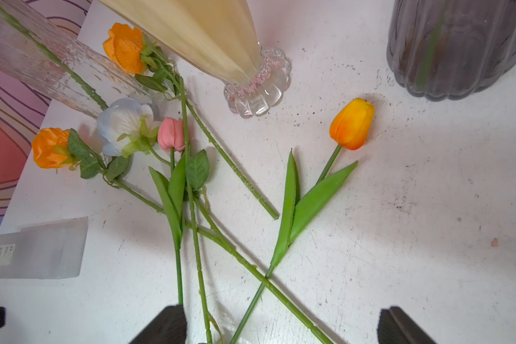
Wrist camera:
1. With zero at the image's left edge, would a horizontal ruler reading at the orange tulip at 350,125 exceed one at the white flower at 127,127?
yes
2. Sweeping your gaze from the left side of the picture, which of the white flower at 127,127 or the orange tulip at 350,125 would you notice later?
the orange tulip
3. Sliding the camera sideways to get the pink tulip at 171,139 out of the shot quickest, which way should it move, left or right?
right
